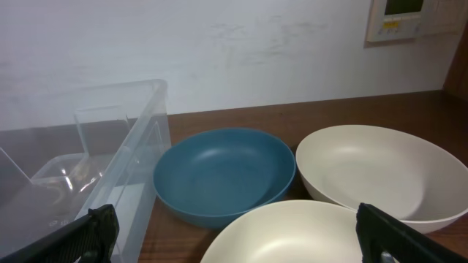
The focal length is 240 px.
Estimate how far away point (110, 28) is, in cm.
52.6
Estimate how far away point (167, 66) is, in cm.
56.8
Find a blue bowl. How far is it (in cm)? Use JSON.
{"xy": [224, 172], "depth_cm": 39.4}
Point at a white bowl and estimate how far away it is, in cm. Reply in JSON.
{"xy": [369, 164], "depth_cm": 37.7}
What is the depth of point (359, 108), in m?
0.56
